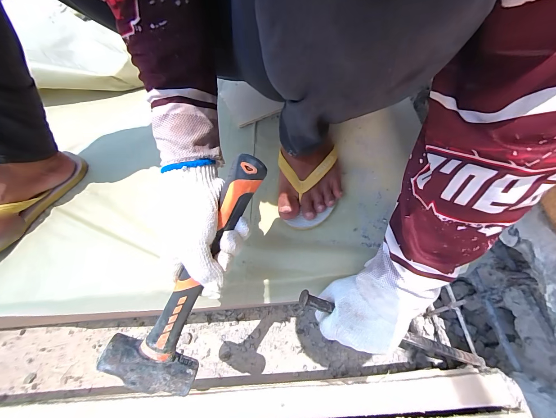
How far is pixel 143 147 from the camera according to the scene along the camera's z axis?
0.511m

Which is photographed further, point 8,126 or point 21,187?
point 21,187

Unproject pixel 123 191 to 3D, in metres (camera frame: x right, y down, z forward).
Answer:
(-0.284, -0.033, 0.480)

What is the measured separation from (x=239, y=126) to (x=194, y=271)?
0.343 meters

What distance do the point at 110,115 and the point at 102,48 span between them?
243 millimetres

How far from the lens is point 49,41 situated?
631 millimetres

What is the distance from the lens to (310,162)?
0.425 metres

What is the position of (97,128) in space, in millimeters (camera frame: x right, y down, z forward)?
(-375, -168, 543)

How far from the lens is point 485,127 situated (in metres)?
0.192

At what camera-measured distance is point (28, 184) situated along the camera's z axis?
0.431 m

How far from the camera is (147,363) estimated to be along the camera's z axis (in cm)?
28.2

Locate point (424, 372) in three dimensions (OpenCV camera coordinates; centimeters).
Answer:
(18.9, 21.1, 33.7)

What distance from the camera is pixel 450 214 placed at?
0.232 metres

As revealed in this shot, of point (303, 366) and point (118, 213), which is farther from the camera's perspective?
point (303, 366)

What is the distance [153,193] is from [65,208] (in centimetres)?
16.1

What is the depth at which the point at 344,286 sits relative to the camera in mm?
342

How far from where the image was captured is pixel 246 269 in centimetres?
38.7

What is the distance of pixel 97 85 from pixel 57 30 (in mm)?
318

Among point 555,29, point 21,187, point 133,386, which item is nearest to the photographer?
point 555,29

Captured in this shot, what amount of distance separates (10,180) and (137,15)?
1.150 ft

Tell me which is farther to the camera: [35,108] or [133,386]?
[35,108]

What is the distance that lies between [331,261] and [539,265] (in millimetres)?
223

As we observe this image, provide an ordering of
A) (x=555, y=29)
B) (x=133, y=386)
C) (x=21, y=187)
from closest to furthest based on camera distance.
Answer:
(x=555, y=29) < (x=133, y=386) < (x=21, y=187)
